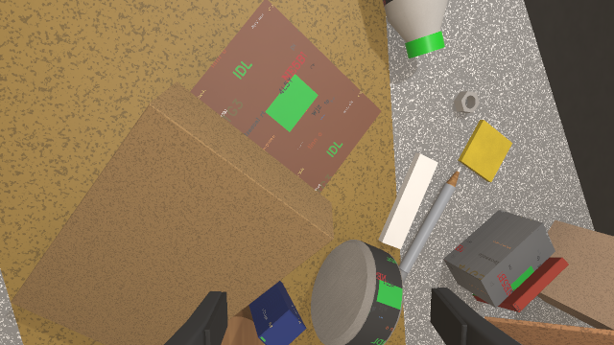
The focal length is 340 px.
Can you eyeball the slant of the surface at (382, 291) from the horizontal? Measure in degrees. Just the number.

29

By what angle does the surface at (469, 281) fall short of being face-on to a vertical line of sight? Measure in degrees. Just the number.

90

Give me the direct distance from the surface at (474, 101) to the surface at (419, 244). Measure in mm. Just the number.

150

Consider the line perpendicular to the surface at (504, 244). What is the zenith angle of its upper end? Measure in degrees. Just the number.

90

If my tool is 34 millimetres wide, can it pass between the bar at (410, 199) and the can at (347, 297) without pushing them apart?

No

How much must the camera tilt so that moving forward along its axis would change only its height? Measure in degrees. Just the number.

20

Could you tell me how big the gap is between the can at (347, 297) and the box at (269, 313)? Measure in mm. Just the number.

25

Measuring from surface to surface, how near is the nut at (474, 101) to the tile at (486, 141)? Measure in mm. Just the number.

19

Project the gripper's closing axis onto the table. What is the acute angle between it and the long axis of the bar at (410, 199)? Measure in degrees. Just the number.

65

